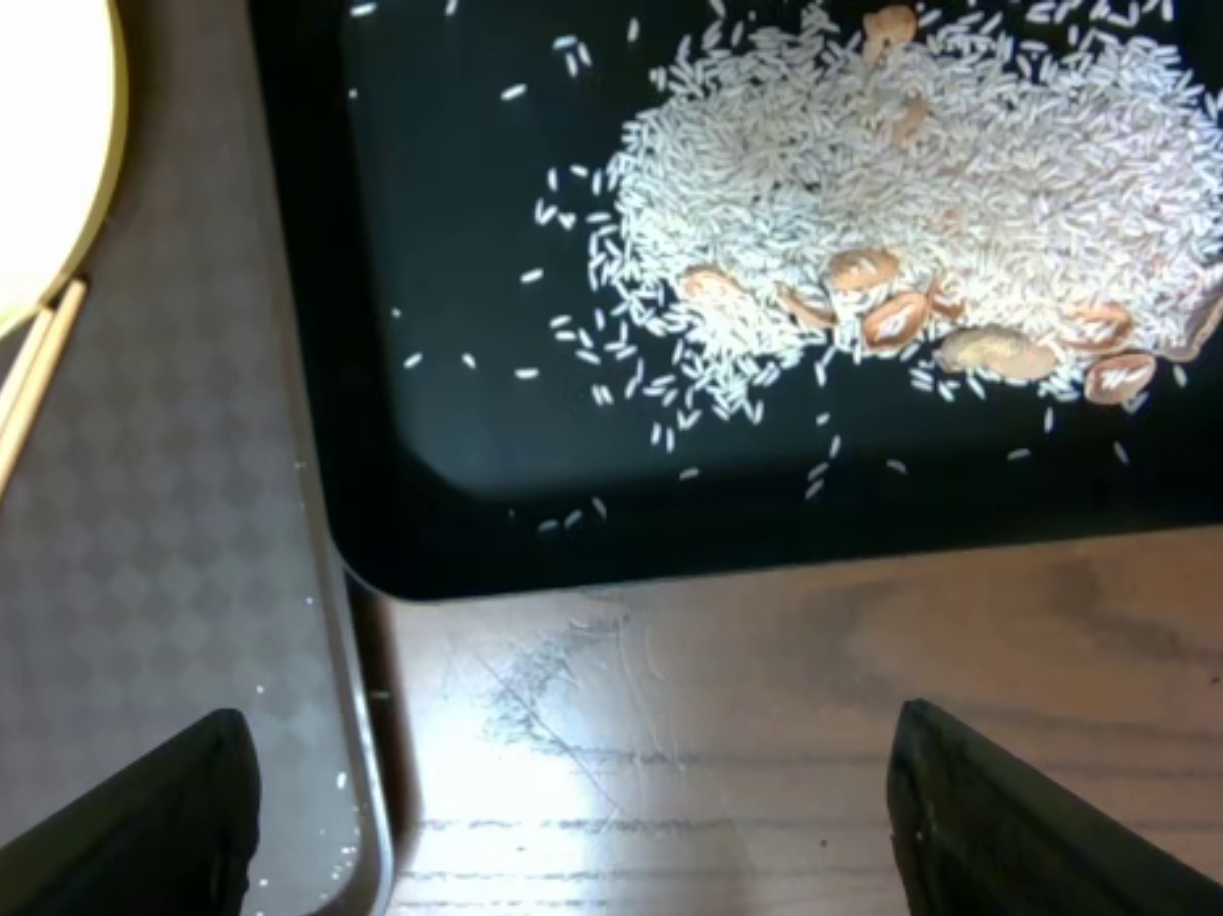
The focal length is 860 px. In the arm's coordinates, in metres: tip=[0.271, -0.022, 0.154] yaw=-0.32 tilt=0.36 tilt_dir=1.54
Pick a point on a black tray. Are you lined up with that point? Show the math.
Black tray: pixel (468, 455)
Where the gripper would land: (614, 546)
Gap right in the image: about -0.044 m
Gap up in the image: about 0.025 m
Image right, in the arm's axes = (cos(yaw), sin(yaw)) = (cos(-0.32), sin(-0.32)) = (0.949, -0.315)
Image up, in the arm's axes = (-sin(yaw), cos(yaw)) = (0.315, 0.949)
Move = gap right * image right + gap up * image up = -0.044 * (0.949, -0.315) + 0.025 * (0.315, 0.949) = (-0.034, 0.038) m
Target = tip + move = (0.271, -0.022) + (-0.034, 0.038) = (0.237, 0.016) m
Length of the move = sqrt((-0.034)^2 + 0.038^2) = 0.051 m
Lined up (within 0.02 m)? 0.051 >= 0.02, so no
